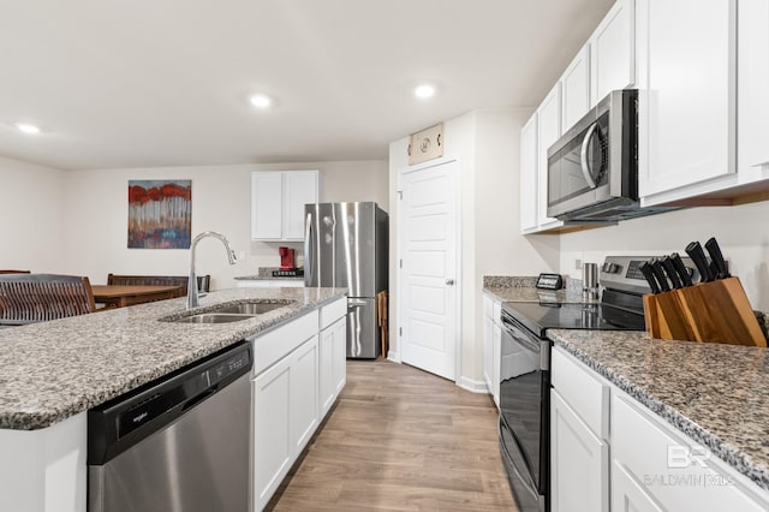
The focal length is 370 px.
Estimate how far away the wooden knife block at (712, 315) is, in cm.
112.5
